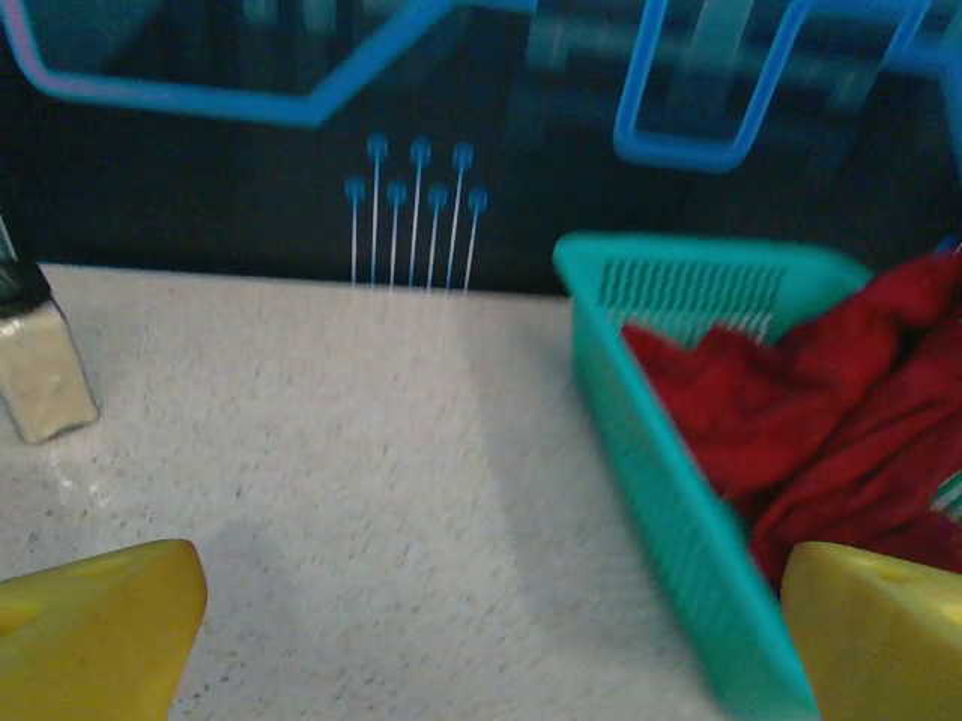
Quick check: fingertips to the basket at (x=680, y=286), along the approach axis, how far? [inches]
In the gripper's forward direction, the gap from the tips to the basket at (x=680, y=286) measures 15.4 in.

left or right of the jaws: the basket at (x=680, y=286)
With the gripper as reference, the basket at (x=680, y=286) sits to the right.

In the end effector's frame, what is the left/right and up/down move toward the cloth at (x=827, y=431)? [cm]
The in-plane displacement from the gripper axis to the cloth at (x=827, y=431) amounts to 21.4 cm right and 13.6 cm down.

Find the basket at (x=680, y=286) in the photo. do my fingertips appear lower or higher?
In the photo, the fingertips appear lower than the basket at (x=680, y=286).

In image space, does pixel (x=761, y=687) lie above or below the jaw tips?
In the 2D image, pixel (x=761, y=687) is below the jaw tips.

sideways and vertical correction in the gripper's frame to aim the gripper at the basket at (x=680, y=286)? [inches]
The sideways and vertical offset from the gripper's axis to the basket at (x=680, y=286) is 6.1 in right and 3.6 in down.

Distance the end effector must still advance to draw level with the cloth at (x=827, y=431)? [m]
The approach-axis offset between the TCP and the cloth at (x=827, y=431) is 0.244 m.

